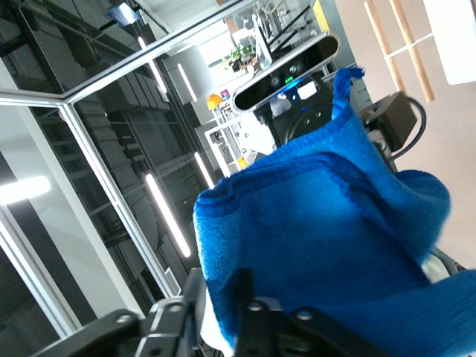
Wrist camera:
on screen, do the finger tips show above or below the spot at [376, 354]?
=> above
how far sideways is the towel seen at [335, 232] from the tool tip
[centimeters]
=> 6.2 centimeters to the right
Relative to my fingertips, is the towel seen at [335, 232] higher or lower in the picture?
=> higher
